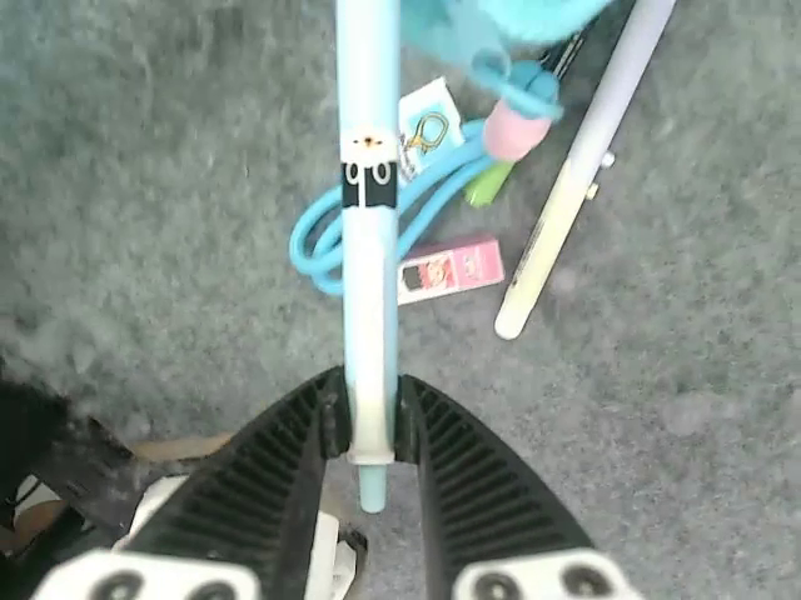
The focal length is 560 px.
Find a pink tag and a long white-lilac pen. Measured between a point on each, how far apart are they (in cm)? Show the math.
Pink tag: at (451, 265), depth ~ 20.8 cm
Long white-lilac pen: at (576, 188), depth ~ 20.6 cm
Gap across the image ~ 5.3 cm
Depth gap = 20.8 - 20.6 = 0.2 cm
Straight-line distance = sqrt(gap across the image**2 + depth gap**2) = sqrt(5.3**2 + 0.2**2) = 5.3 cm
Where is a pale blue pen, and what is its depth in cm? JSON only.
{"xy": [369, 250], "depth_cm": 11.8}
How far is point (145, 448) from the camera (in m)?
0.25
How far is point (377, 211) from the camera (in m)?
0.12
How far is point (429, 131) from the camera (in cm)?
20.5
